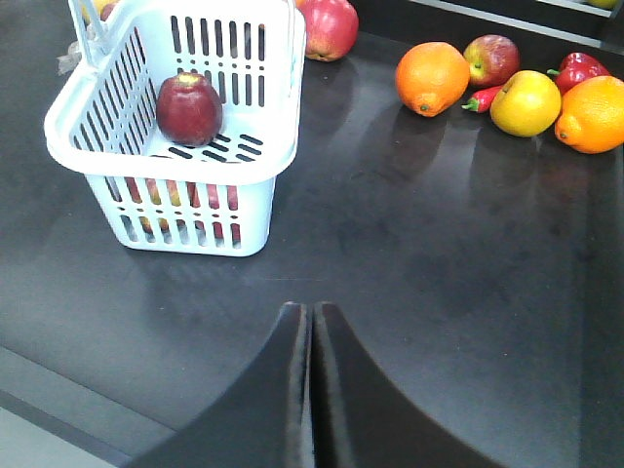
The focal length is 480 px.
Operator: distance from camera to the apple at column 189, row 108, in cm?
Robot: Around 53.0 centimetres.
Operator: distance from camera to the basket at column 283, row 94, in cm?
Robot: Around 43.9 centimetres.
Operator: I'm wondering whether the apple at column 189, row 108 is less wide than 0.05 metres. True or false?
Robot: False.
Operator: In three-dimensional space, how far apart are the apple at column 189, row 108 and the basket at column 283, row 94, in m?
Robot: Just about 0.141 metres.
